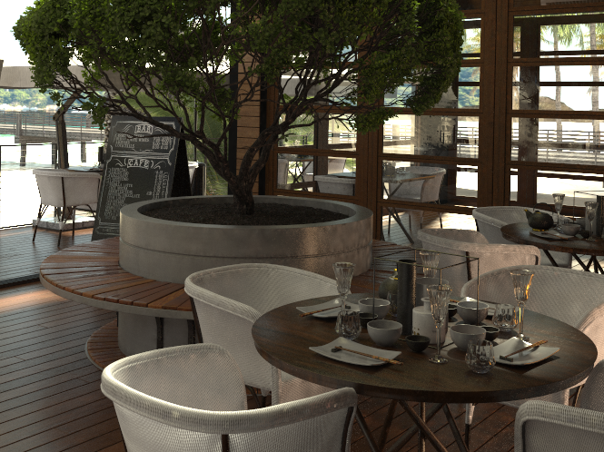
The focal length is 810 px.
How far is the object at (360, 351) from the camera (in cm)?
248.9
